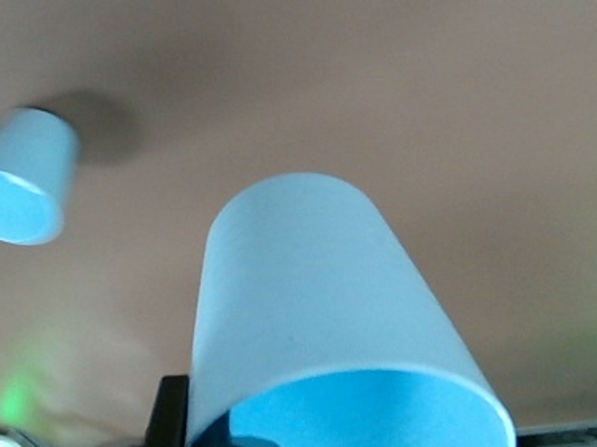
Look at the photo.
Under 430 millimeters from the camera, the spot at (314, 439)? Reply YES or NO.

YES

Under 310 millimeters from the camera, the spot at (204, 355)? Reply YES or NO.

YES

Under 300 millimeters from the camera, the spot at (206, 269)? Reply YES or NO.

YES

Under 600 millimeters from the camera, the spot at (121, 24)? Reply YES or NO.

YES

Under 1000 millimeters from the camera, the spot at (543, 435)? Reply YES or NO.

YES

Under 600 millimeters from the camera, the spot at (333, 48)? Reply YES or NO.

YES

